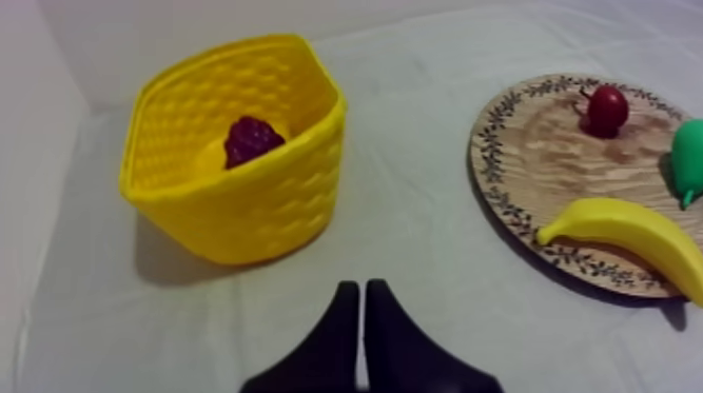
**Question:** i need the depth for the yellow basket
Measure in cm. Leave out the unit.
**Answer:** 28.5

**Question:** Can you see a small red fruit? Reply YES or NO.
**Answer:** YES.

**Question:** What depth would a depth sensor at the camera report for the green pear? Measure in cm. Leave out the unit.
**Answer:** 29.5

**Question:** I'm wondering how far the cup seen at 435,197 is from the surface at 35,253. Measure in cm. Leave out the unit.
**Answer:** Not in view.

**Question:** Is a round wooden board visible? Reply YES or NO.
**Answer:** YES.

